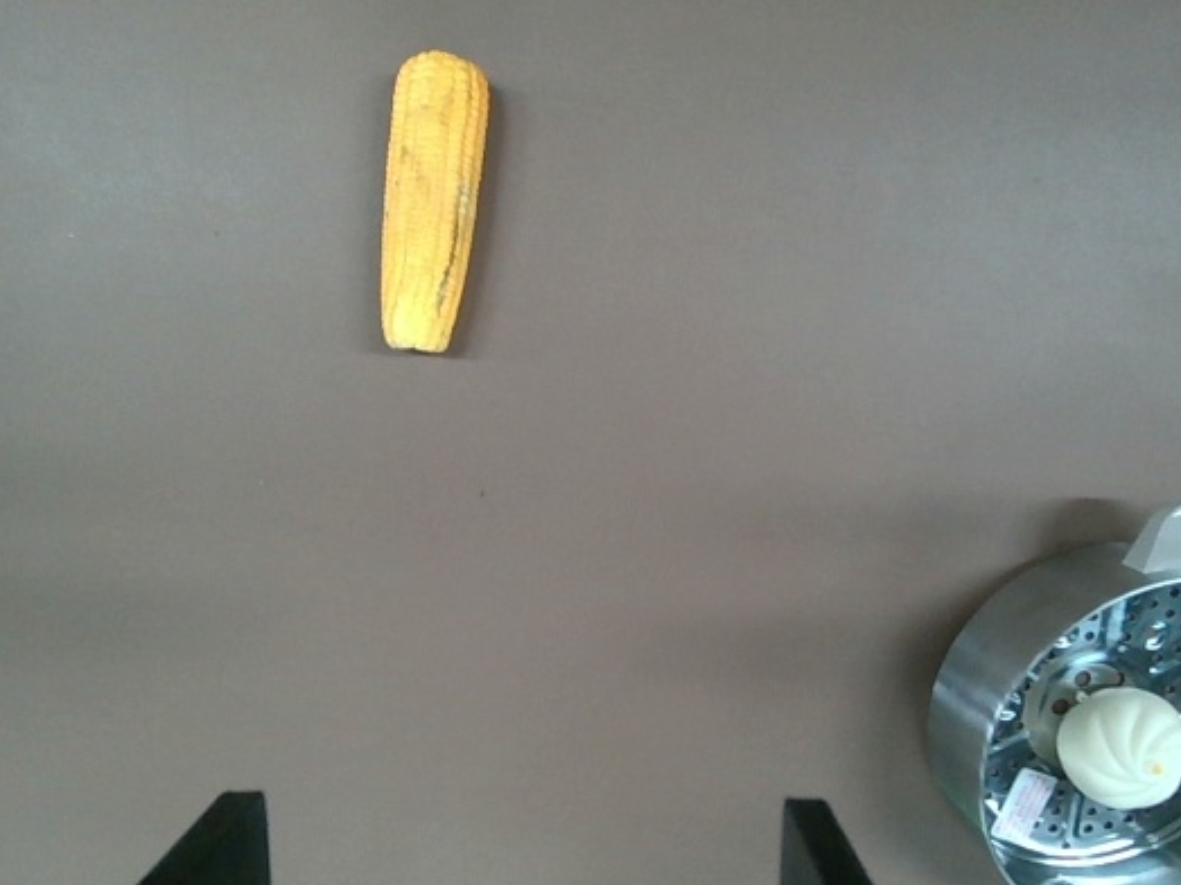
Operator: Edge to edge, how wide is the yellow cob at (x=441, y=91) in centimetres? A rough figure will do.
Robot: 5 cm
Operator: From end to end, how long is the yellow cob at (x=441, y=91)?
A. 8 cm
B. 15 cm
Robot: B
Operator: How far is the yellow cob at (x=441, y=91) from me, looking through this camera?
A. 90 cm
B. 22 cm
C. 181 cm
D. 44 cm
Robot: D
